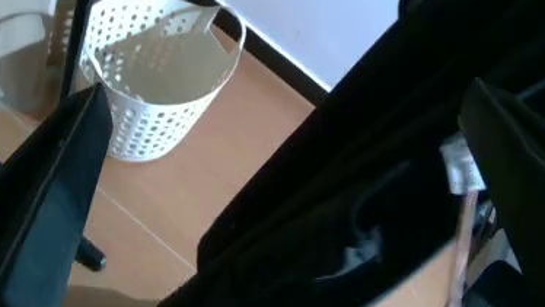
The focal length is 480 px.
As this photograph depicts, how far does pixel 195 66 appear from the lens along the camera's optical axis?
4.591 feet

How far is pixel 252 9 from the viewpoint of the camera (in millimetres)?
1687

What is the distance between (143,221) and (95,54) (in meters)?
0.496

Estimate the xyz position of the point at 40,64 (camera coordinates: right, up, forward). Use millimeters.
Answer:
(-602, 230, 1190)

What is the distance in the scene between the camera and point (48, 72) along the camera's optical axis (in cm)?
132.6

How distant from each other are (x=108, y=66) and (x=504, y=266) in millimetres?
1219

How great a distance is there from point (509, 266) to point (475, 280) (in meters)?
0.037

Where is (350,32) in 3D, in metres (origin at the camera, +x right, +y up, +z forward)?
(0.259, 0.406, 1.577)

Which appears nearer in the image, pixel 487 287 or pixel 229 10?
pixel 487 287

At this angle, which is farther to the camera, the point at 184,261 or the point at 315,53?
the point at 315,53

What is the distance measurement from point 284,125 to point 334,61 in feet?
0.941

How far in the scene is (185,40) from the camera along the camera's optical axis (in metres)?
1.382

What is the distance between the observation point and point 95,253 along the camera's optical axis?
1135 millimetres

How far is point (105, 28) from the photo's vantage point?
4.119ft

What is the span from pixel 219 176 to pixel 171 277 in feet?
1.129

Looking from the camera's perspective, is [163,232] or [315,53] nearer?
[163,232]

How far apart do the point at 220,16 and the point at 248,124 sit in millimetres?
462

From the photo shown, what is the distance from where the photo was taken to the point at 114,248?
118.7 centimetres

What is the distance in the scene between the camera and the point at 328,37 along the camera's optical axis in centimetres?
162.4

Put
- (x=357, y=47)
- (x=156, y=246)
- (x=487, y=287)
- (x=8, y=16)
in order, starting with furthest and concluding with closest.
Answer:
1. (x=357, y=47)
2. (x=156, y=246)
3. (x=8, y=16)
4. (x=487, y=287)

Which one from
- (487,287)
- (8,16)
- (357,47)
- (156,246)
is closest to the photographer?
(487,287)

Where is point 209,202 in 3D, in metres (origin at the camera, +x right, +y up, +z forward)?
(-0.184, -0.141, 1.373)

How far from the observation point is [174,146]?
1.384 metres
